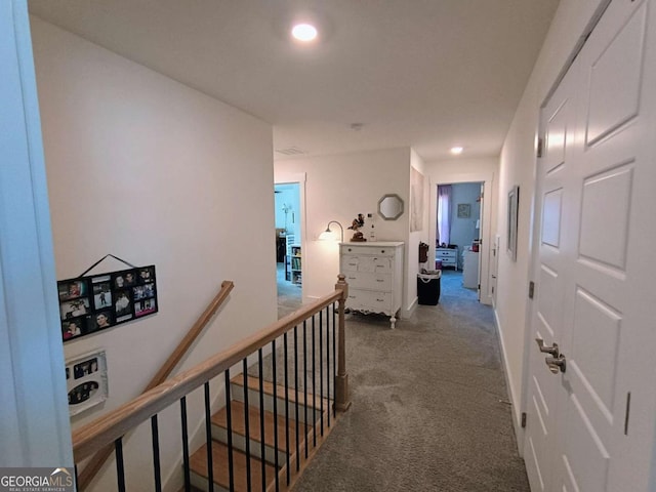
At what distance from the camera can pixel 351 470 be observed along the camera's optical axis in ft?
5.83

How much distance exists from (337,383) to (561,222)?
1.78m

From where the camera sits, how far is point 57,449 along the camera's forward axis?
505mm

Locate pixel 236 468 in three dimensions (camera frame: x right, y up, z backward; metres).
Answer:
(-0.70, -1.71, -2.34)

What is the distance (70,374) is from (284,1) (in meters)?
2.12

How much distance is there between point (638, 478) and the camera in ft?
2.09

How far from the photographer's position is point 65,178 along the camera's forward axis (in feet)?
5.24

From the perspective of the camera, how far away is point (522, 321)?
204cm

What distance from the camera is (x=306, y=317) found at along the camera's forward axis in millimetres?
1798

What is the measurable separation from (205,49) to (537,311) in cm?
236

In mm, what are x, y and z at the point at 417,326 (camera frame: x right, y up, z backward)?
(1182, -1060, -4031)

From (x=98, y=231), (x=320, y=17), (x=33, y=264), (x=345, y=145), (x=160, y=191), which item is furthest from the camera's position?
(x=345, y=145)

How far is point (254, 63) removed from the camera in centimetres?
191

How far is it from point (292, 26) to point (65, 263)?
66.8 inches

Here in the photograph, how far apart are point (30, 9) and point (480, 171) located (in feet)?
17.1

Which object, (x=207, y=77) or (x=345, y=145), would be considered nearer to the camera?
(x=207, y=77)

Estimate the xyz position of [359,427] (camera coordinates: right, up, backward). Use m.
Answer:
(0.22, -1.27, -2.13)

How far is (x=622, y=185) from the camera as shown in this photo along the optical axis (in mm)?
768

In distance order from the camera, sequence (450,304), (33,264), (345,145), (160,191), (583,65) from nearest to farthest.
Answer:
(33,264) → (583,65) → (160,191) → (345,145) → (450,304)

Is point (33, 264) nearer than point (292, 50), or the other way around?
point (33, 264)

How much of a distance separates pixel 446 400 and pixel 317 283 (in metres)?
2.84

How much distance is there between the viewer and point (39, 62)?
148 centimetres
